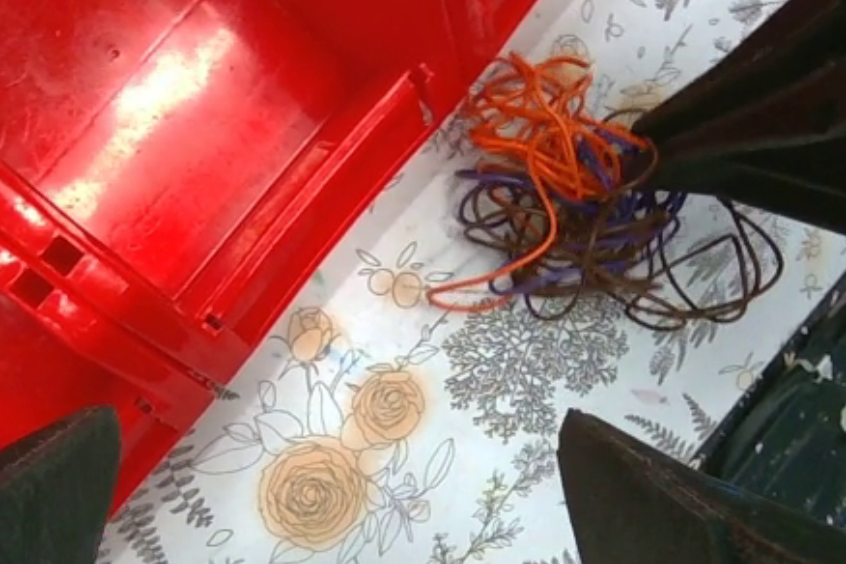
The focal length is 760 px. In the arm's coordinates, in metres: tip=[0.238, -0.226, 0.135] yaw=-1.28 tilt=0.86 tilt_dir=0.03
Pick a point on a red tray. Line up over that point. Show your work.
Red tray: pixel (72, 112)
Spot straight below the gripper: (248, 372)
Gap right in the picture: about -0.056 m
Gap up in the picture: about 0.084 m
Picture right, in the arm's axes = (cos(yaw), sin(yaw)) = (cos(-1.28), sin(-1.28)) = (0.287, -0.958)
Picture up, in the arm's axes = (-sin(yaw), cos(yaw)) = (0.958, 0.287)
Move = gap right * picture right + gap up * picture up = -0.056 * (0.287, -0.958) + 0.084 * (0.958, 0.287) = (0.064, 0.078) m
New position = tip + move = (0.238, -0.226) + (0.064, 0.078) = (0.302, -0.148) m
Distance to move = sqrt(0.064^2 + 0.078^2) = 0.101 m
Lined up before moving (within 0.02 m)? 0.101 >= 0.02, so no
